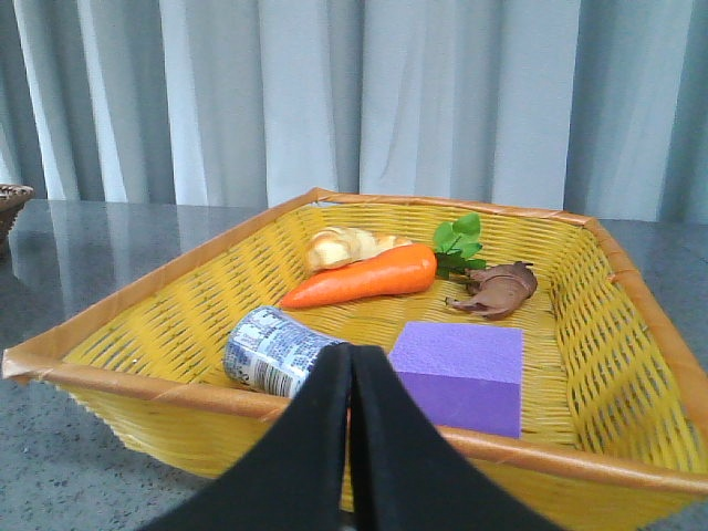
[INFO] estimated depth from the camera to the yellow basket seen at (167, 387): 8.2 inches
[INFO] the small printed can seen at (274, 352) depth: 11.3 inches
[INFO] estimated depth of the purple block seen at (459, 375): 9.0 inches
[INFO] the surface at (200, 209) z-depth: 29.7 inches
